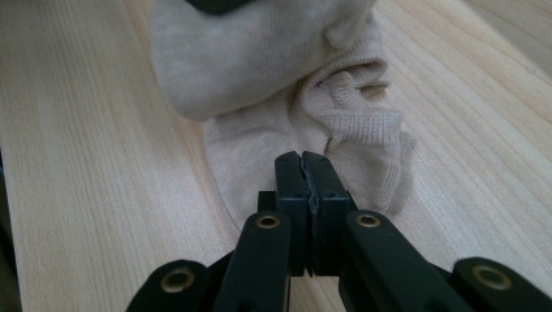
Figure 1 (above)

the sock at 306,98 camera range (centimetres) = 11
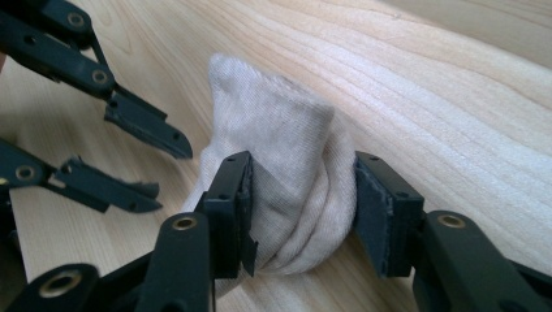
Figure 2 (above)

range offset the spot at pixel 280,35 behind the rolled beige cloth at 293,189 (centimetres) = 7
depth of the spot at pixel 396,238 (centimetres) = 7
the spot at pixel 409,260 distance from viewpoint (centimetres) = 7
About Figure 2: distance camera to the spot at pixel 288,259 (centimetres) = 9
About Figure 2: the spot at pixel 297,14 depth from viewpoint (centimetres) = 15
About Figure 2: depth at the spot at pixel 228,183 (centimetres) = 7
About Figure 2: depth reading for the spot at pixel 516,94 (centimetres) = 10
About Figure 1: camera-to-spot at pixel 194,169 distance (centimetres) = 12
